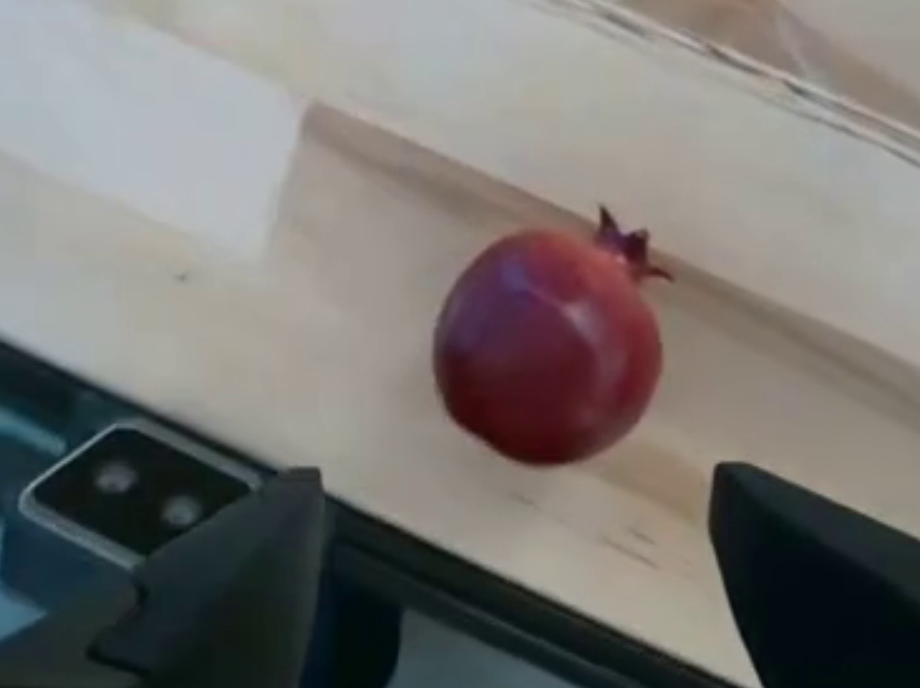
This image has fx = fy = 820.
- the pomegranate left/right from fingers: 0.8 cm to the right.
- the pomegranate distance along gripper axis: 5.0 cm.
